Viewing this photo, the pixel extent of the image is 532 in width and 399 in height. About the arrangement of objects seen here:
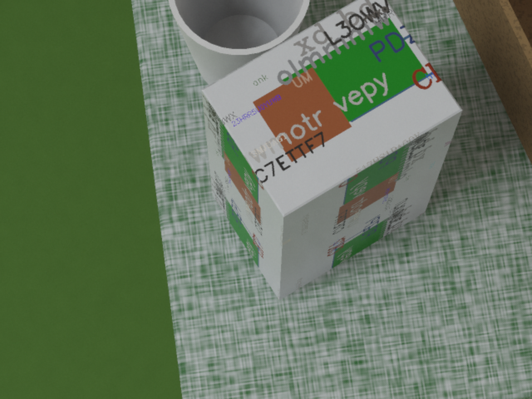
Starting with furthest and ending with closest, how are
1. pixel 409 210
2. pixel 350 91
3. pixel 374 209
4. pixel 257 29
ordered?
pixel 257 29
pixel 409 210
pixel 374 209
pixel 350 91

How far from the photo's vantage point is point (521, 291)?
2.734ft

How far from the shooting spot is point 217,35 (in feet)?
2.846

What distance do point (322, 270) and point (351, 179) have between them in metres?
0.150

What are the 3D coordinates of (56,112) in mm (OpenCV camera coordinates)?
(-240, -100, 1840)

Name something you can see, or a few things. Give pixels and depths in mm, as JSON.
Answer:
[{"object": "box", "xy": [327, 142], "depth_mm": 682}]

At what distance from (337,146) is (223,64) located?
0.433 ft

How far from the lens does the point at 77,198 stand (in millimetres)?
1812

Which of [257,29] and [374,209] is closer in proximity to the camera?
[374,209]

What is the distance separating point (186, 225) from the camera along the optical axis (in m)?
0.842

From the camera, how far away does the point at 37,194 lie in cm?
181.3

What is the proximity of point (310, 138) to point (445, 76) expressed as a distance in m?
0.203

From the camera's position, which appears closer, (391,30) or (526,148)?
(391,30)

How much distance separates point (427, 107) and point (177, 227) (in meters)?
0.201

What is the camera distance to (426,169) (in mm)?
751

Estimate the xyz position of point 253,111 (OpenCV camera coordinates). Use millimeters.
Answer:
(-5, -37, 685)

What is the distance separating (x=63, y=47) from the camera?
6.108 ft

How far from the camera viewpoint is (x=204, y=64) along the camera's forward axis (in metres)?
0.814
